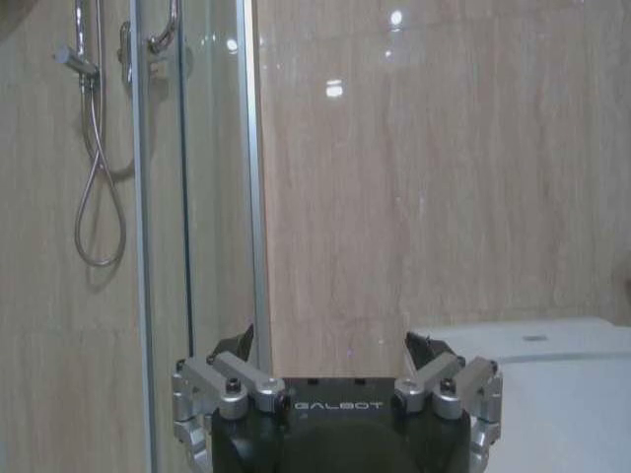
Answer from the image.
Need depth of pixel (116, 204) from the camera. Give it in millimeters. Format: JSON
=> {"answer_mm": 974}
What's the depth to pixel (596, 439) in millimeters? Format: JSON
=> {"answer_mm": 493}
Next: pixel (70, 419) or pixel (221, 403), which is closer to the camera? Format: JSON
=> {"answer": "pixel (221, 403)"}
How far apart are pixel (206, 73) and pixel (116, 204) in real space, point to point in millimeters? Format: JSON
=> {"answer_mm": 528}
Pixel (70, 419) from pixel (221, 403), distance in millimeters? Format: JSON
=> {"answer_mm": 1172}
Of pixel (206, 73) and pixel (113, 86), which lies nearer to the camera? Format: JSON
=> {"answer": "pixel (206, 73)"}
